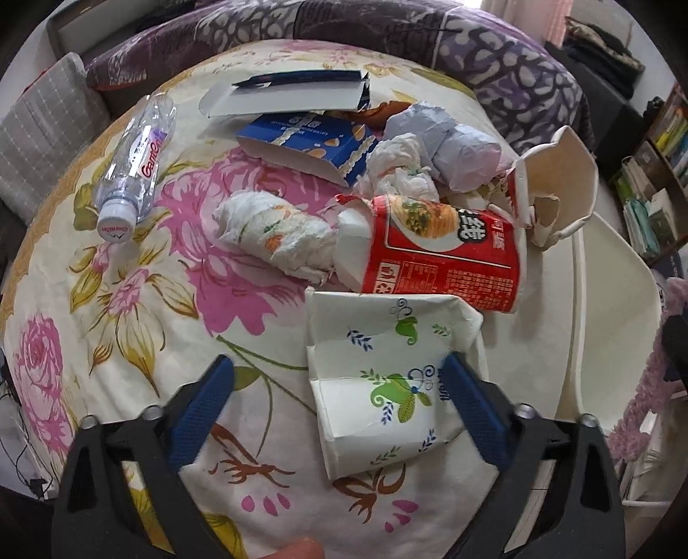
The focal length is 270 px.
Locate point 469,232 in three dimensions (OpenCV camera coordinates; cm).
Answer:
(6.0, -2.4, 11.0)

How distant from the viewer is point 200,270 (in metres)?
0.151

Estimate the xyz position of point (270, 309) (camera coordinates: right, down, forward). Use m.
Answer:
(-0.037, 0.014, 0.141)

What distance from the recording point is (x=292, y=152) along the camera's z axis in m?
0.166

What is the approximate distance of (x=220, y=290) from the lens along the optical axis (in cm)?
14.5

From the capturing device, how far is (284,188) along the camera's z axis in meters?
0.174

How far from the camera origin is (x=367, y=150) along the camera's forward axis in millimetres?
178

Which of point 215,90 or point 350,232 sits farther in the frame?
point 215,90

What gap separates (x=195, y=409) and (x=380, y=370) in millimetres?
73

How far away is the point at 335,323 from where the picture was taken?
102 mm

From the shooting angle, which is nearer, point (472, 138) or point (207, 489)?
point (207, 489)

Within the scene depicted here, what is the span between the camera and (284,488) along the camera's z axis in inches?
4.11

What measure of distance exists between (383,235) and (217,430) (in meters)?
0.127

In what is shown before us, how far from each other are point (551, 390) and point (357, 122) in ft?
0.785

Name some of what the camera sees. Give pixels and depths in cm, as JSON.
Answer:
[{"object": "desk", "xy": [129, 301], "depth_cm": 14.1}, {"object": "flattened cup", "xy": [378, 387], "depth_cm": 10.2}]

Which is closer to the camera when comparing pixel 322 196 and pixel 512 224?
pixel 512 224

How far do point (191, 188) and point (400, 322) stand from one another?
7.25 inches

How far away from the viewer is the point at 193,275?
0.489ft
